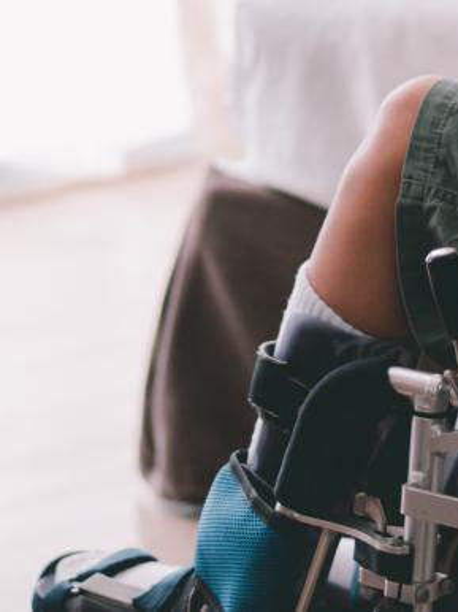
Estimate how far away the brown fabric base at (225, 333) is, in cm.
342.0
